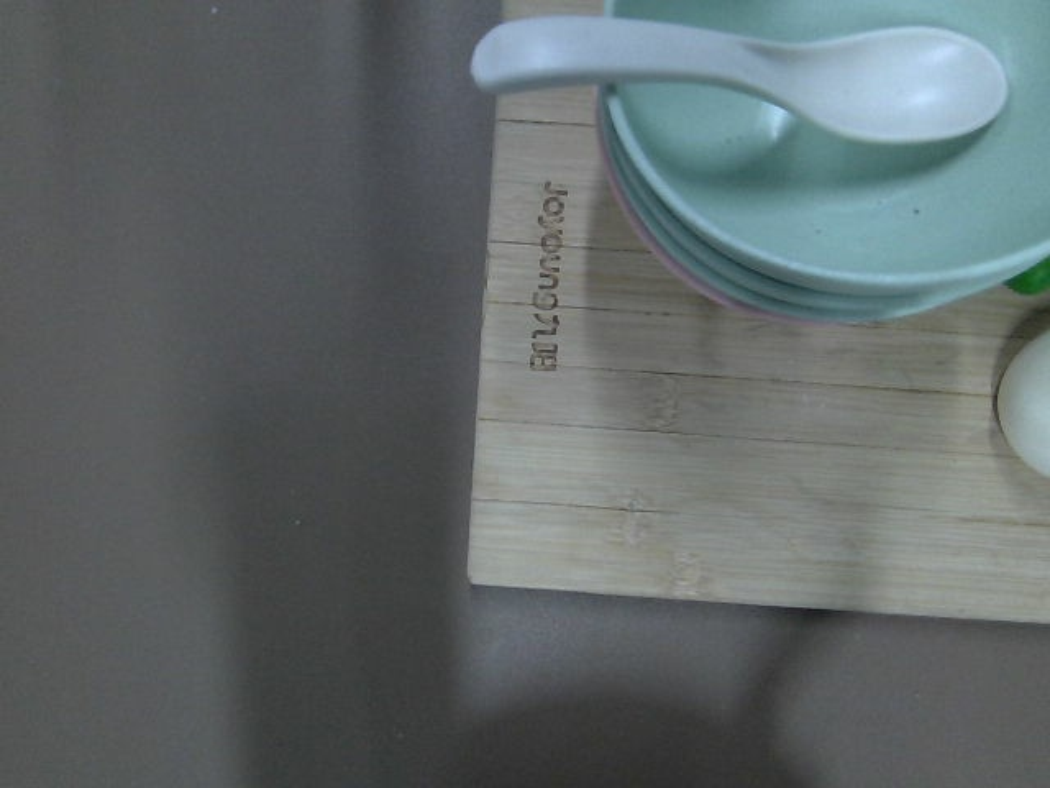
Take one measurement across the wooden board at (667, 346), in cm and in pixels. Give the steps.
Actual size ≈ 19.6 cm
Edge pixels: (482, 335), (1003, 367)
Size in the image = √((1003 - 482)² + (367 - 335)²) = 522 px
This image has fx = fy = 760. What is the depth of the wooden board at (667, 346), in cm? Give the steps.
Depth = focal length · actual size / size in the image = 760 · 19.6 / 522 = 28.5 cm
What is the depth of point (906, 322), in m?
0.284
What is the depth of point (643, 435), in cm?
28.7
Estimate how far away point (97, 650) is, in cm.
30.9
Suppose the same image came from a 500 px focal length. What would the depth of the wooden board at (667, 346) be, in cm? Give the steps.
Depth = focal length · actual size / size in the image = 500 · 19.6 / 522 = 18.8 cm
